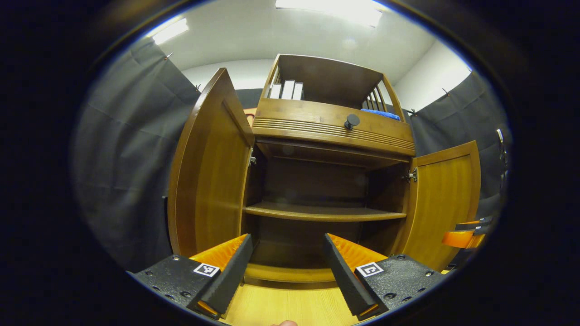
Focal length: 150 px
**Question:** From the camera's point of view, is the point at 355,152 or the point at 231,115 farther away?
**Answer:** point at 355,152

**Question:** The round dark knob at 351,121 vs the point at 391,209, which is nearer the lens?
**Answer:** round dark knob at 351,121

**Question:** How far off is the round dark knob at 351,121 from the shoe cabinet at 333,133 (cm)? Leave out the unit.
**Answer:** 7.2

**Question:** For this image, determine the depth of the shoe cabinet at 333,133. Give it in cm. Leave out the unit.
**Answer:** 41.2

